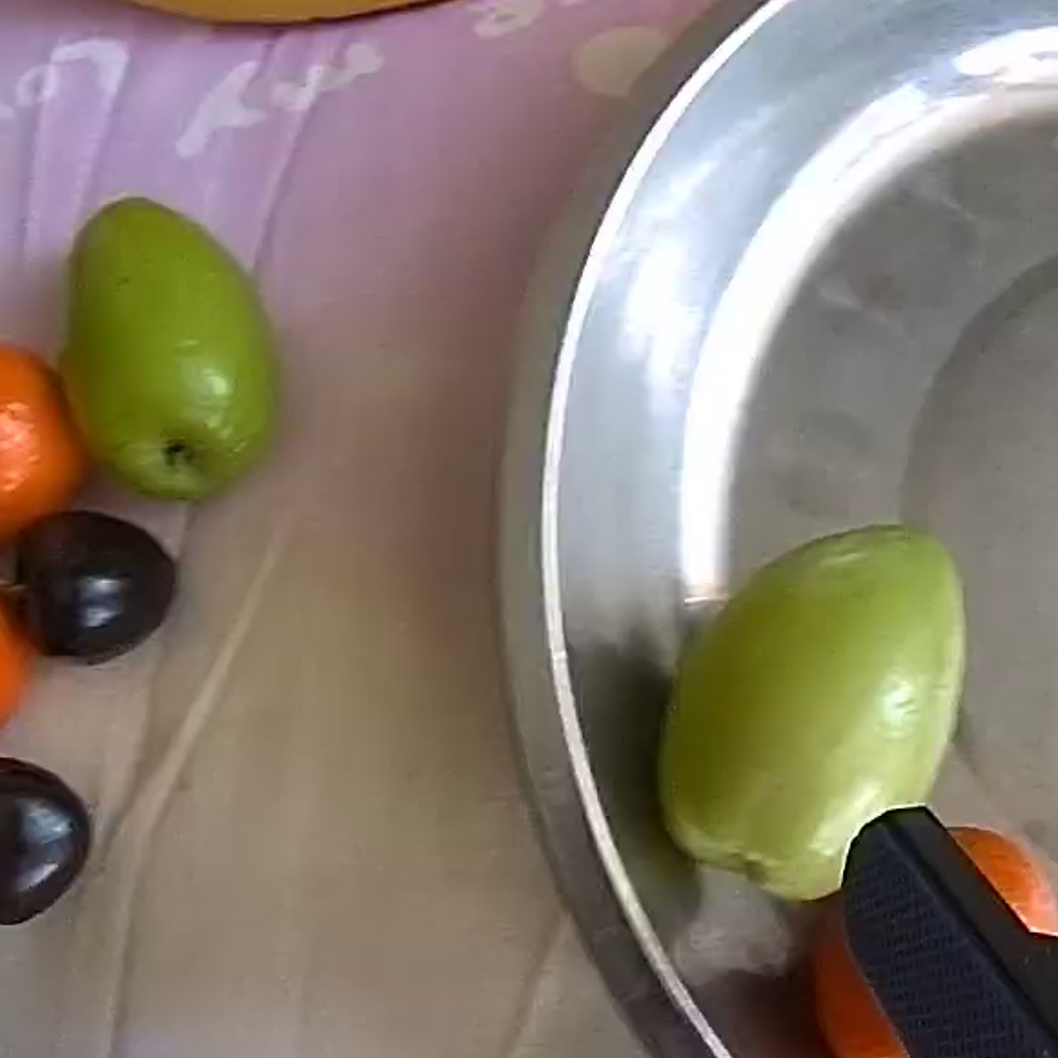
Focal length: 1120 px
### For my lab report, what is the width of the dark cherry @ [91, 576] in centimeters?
Close to 2.7 cm.

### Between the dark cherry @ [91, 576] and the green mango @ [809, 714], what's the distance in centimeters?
Roughly 11.2 cm in a straight line.

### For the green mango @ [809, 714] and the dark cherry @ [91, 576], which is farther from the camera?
The dark cherry is more distant.

